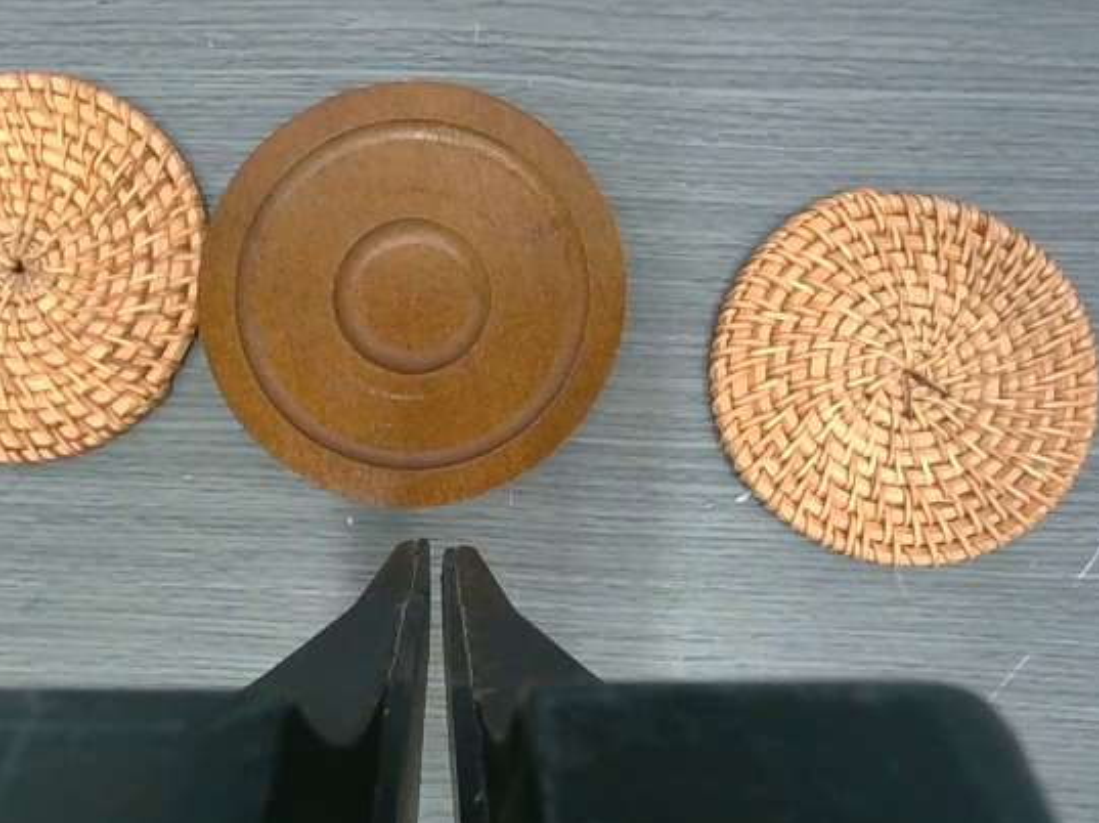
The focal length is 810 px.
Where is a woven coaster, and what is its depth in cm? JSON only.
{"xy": [903, 359], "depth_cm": 20.5}
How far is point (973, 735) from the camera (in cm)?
3.2
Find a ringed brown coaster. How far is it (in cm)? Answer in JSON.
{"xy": [412, 263], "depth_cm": 20.9}
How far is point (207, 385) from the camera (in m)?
0.216
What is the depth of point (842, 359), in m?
0.206
